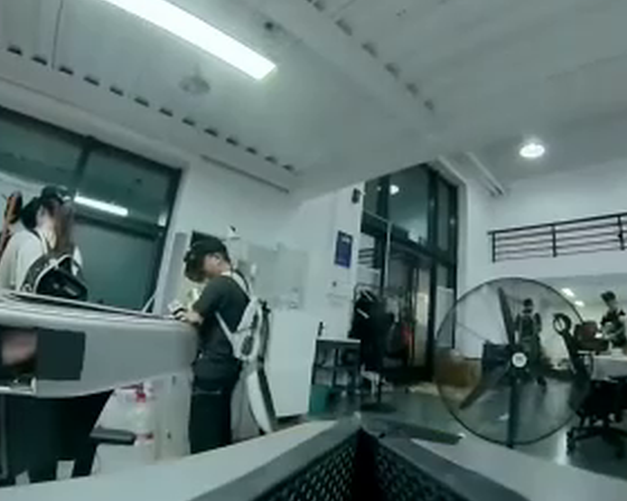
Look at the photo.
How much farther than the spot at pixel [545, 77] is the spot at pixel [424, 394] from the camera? Roughly 263cm
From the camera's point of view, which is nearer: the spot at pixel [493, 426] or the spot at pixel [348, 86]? The spot at pixel [493, 426]
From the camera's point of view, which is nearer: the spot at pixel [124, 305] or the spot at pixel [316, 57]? The spot at pixel [316, 57]
